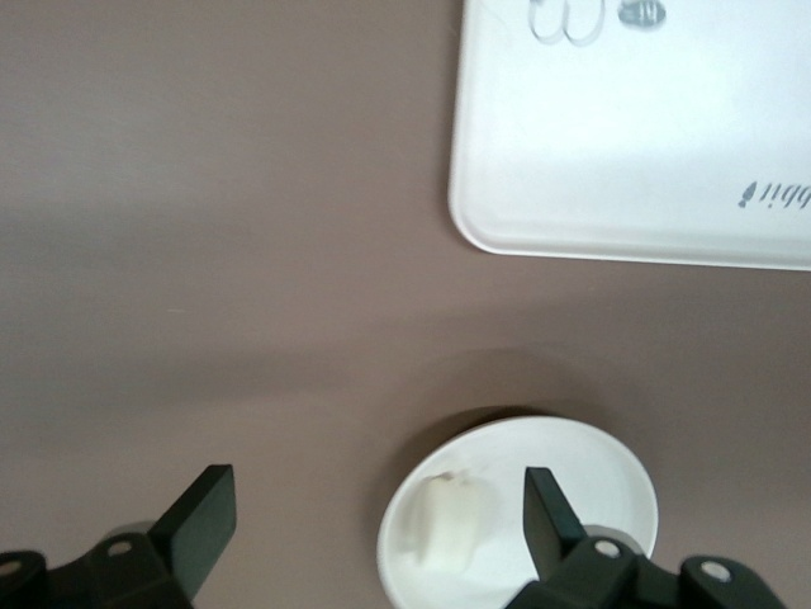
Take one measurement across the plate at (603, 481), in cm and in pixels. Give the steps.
Actual size ≈ 19.3 cm
Opposite edges: (378, 557), (641, 463)
Size in pixels = √((641 - 378)² + (557 - 463)²) = 279 px
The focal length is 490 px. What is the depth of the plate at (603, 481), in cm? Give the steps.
Depth = focal length × actual size / size in pixels = 490 × 19.3 / 279 = 33.9 cm
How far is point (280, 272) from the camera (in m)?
0.302
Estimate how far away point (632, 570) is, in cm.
10.0
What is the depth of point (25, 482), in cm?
32.7
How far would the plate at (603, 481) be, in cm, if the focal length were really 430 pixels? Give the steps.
Depth = focal length × actual size / size in pixels = 430 × 19.3 / 279 = 29.7 cm
